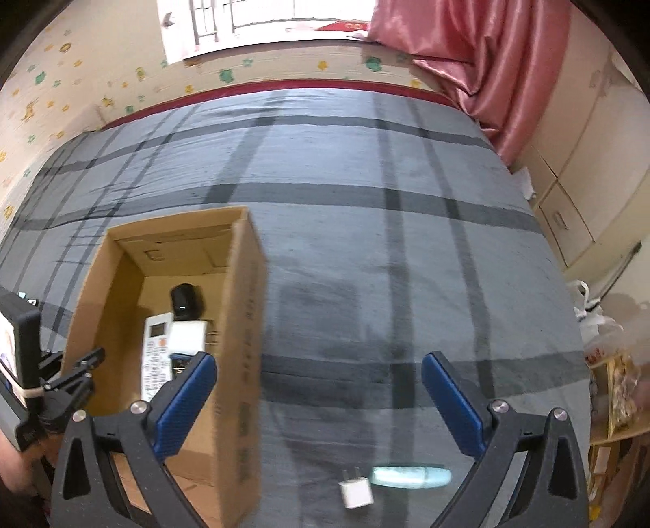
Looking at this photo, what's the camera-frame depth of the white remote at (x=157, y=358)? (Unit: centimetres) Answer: 25.0
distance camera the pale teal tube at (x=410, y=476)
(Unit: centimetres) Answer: 18.5
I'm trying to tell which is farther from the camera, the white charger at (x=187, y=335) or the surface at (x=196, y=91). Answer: surface at (x=196, y=91)
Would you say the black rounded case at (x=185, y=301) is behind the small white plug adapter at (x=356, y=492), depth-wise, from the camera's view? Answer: Yes.
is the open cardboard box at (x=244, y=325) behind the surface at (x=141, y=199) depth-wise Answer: No.
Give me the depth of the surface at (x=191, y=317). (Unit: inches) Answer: 11.0
